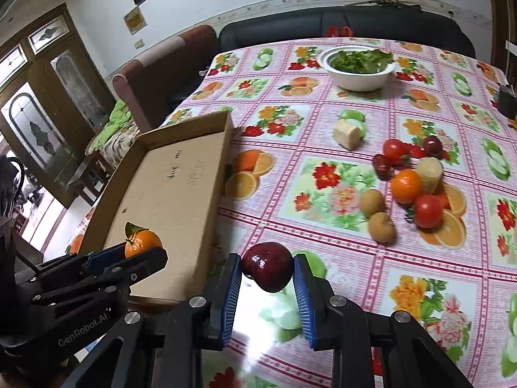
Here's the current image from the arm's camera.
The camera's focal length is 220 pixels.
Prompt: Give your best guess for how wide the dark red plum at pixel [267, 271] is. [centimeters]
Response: 2.8

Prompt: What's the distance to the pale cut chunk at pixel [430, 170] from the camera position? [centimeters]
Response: 17.8

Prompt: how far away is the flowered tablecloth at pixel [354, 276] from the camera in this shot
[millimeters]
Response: 173

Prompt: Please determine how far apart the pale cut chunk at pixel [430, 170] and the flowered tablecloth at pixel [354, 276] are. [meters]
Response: 0.134

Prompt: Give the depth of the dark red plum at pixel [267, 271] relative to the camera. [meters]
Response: 0.110

